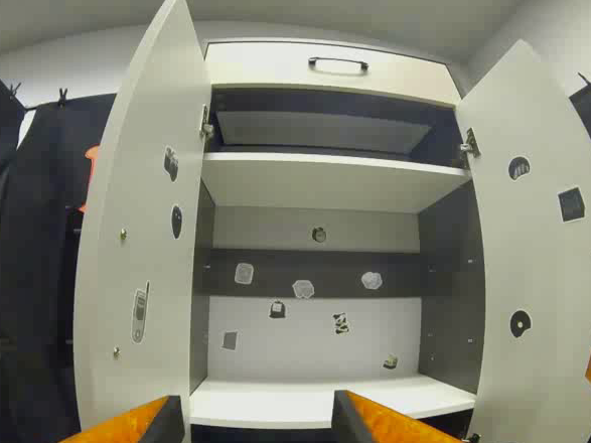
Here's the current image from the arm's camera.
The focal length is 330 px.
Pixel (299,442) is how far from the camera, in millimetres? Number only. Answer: 563
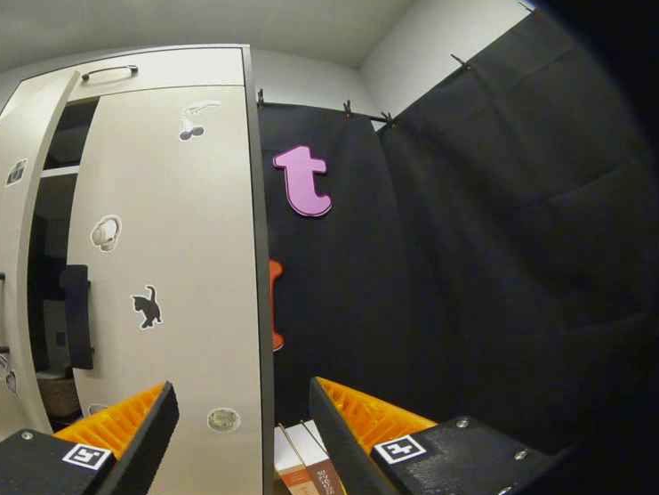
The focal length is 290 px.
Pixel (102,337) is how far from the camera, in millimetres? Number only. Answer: 238
